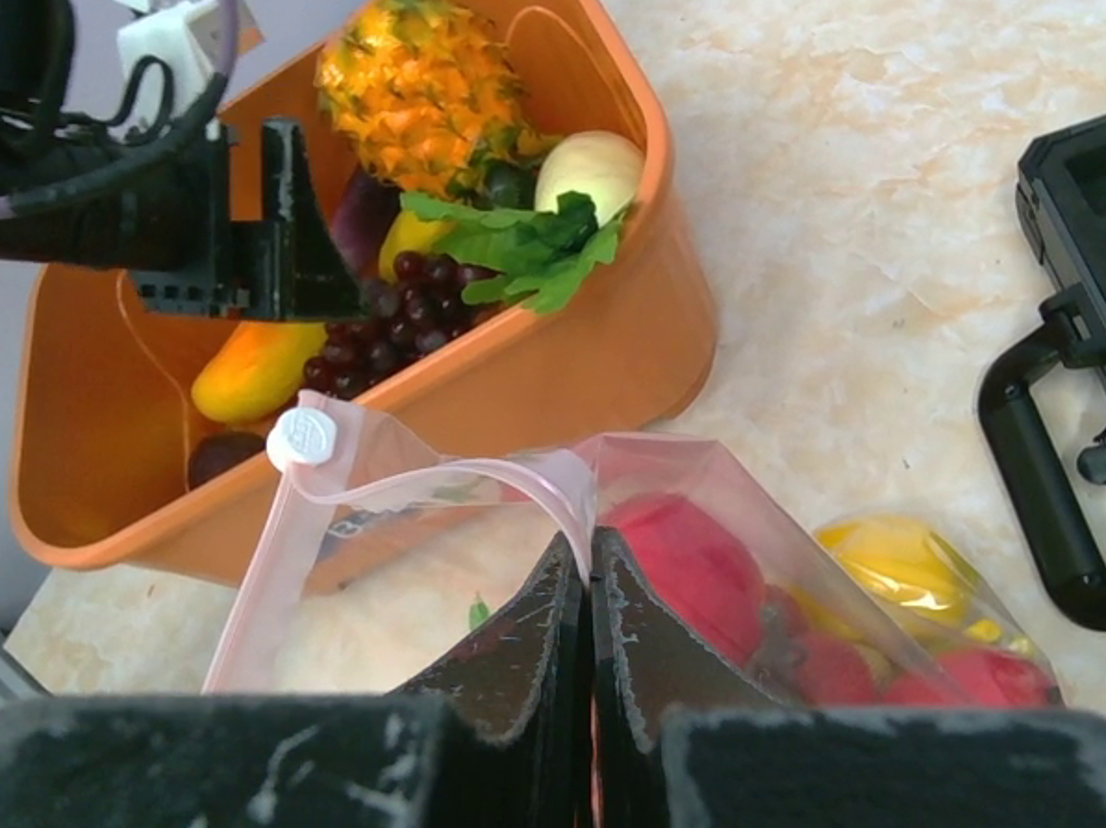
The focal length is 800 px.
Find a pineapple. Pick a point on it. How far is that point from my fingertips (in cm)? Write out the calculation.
Where the fingertips would meet: at (590, 544), depth ≈ 14.9 cm
Pineapple: at (417, 80), depth ≈ 39.5 cm
Forward = object depth − fingertip depth = 39.5 − 14.9 = 24.6 cm
Right of the fingertips ≈ -9.2 cm
Down from the fingertips ≈ -19.5 cm
Total distance = √(forward² + right² + down²) = √(24.6² + (-9.2)² + (-19.5)²) = 32.7 cm
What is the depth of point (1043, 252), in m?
0.405
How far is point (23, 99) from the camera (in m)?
0.308
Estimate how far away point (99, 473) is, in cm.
46.0
